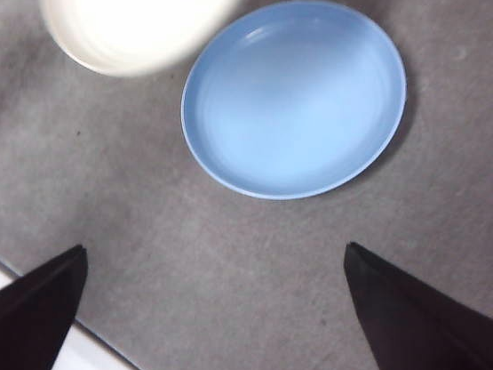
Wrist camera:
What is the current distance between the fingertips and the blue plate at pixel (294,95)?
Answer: ~28.5 cm
